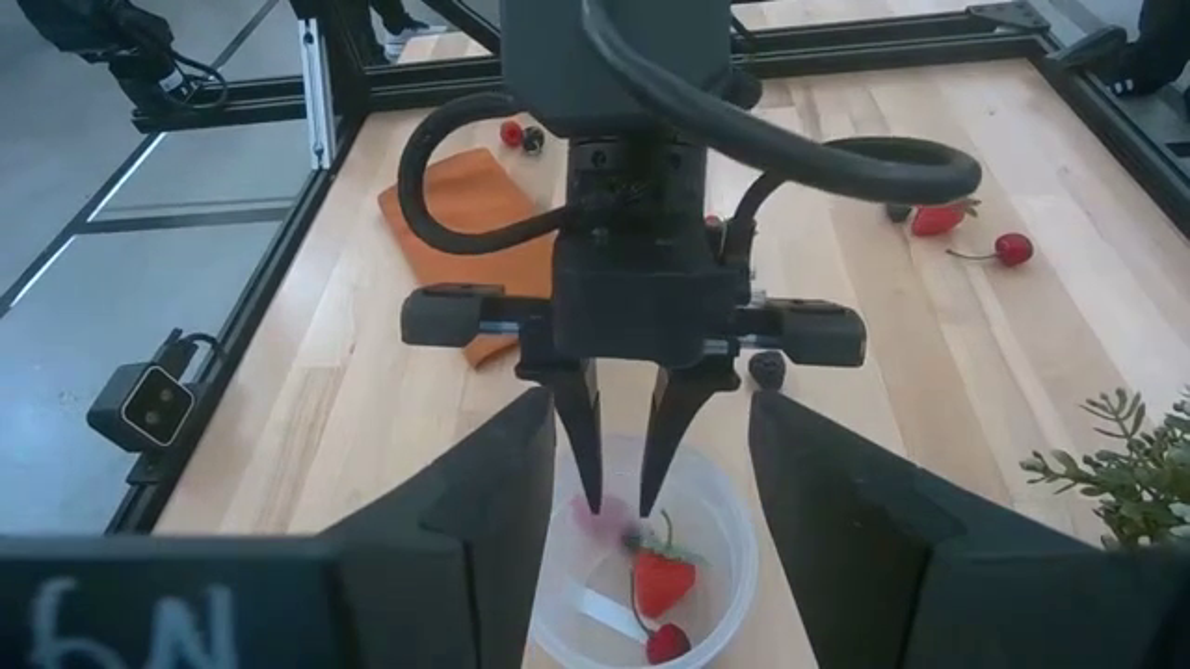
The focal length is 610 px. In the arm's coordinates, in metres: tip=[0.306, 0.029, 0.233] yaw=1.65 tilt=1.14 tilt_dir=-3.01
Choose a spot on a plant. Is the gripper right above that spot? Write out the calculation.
Plant: at (1135, 476)
Spot straight below the gripper: below the image
Error right in the image ≈ 0.154 m
Error up in the image ≈ 0.040 m
Image right, in the arm's axes = (cos(yaw), sin(yaw)) = (cos(1.65), sin(1.65)) = (-0.079, 0.997)
Image up, in the arm's axes = (-sin(yaw), cos(yaw)) = (-0.997, -0.079)
Move = error right · image right + error up · image up = 0.154 · (-0.079, 0.997) + 0.040 · (-0.997, -0.079) = (-0.052, 0.150) m
Goal = tip + move = (0.306, 0.029) + (-0.052, 0.150) = (0.254, 0.179) m
Distance to move = √((-0.052)² + 0.150²) = 0.159 m
Lined up (within 0.02 m)? 0.159 ≥ 0.02, so no
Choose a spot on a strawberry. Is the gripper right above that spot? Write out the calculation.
Strawberry: at (936, 220)
Spot straight below the gripper: below the image
Error right in the image ≈ 0.226 m
Error up in the image ≈ 0.318 m
Image right, in the arm's axes = (cos(yaw), sin(yaw)) = (cos(1.65), sin(1.65)) = (-0.079, 0.997)
Image up, in the arm's axes = (-sin(yaw), cos(yaw)) = (-0.997, -0.079)
Move = error right · image right + error up · image up = 0.226 · (-0.079, 0.997) + 0.318 · (-0.997, -0.079) = (-0.335, 0.200) m
Goal = tip + move = (0.306, 0.029) + (-0.335, 0.200) = (-0.029, 0.229) m
Distance to move = √((-0.335)² + 0.200²) = 0.390 m
Lined up (within 0.02 m)? 0.390 ≥ 0.02, so no
